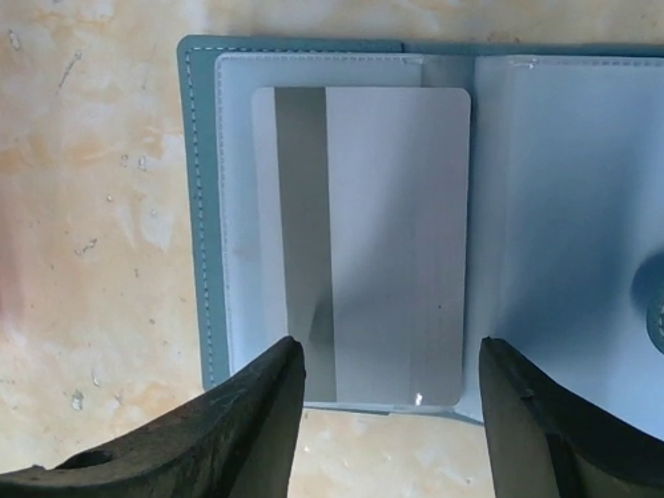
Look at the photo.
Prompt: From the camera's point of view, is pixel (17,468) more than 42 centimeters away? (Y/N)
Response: N

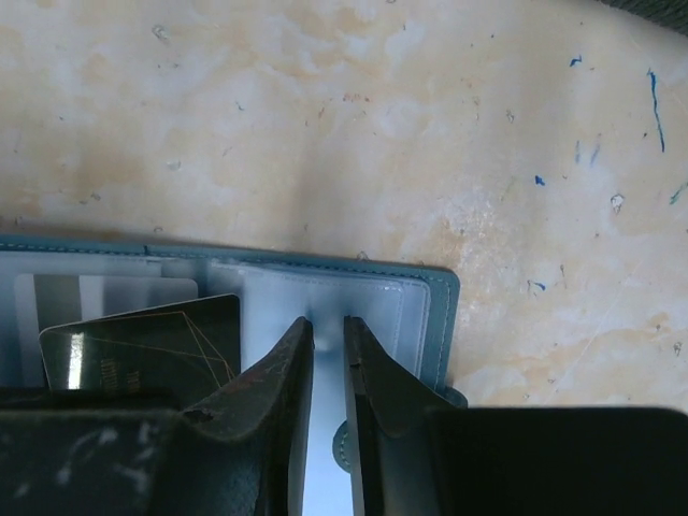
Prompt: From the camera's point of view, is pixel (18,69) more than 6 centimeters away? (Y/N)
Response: Y

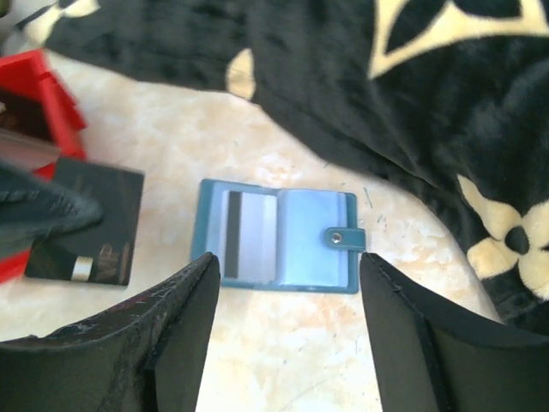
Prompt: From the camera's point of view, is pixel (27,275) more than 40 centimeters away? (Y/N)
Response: N

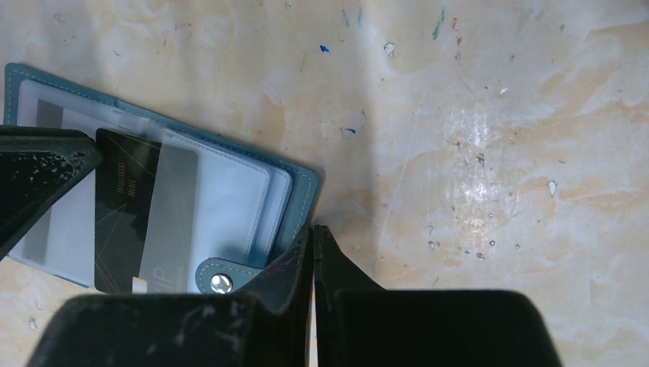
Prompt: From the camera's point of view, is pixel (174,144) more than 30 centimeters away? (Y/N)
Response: N

